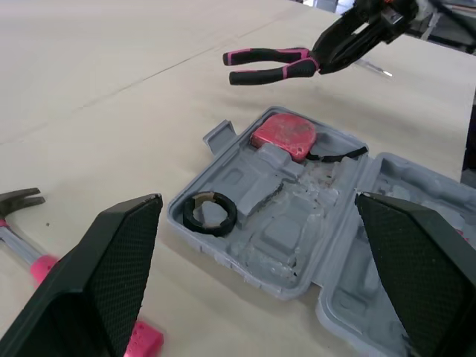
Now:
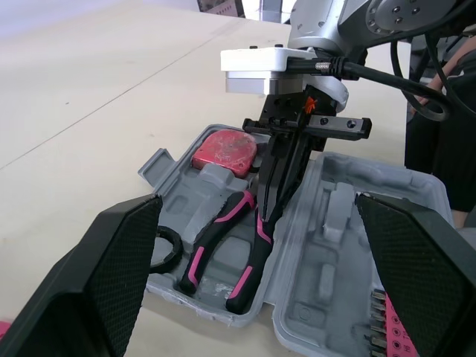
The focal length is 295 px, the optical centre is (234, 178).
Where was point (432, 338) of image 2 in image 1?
on the gripper
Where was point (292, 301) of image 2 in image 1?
[337, 287]
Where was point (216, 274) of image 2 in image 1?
[265, 247]
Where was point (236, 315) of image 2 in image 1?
[284, 288]
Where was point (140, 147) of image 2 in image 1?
[200, 116]
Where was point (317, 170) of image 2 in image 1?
[374, 169]
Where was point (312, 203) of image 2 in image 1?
hidden
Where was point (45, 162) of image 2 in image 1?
[112, 114]
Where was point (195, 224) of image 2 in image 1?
[251, 197]
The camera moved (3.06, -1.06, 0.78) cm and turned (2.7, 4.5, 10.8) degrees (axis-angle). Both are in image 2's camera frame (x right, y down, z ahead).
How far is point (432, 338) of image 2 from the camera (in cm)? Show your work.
In image 1: it moves with the camera, so can't triangulate
Estimated depth ~ 6.5 cm
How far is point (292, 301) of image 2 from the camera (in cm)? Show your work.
In image 1: (337, 287)
Lens distortion: small
Corrected for the turn = (337, 287) rotated by (-2.7, -4.5, -10.8) degrees = (333, 281)
Parallax in x = 333 - 292 = 41 px
Pixels from centre = 333 - 234 = 99 px
Depth = (focal length * move right - pixels from centre * move ahead) / parallax = (295 * 3.06 - 99 * 0.78) / 41 = (902.7 - 77.22) / 41 = 825.48 / 41 = 20.1 cm
